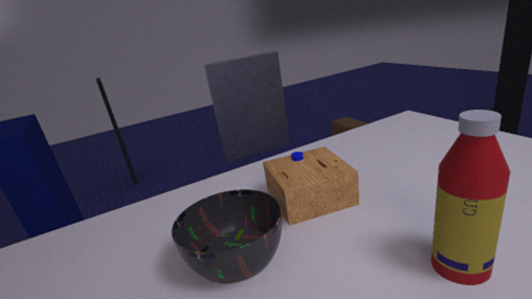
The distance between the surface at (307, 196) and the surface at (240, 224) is 98mm.
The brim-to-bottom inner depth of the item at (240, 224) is 53mm.
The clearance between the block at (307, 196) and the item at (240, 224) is 19mm.
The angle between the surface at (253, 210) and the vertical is 15°.
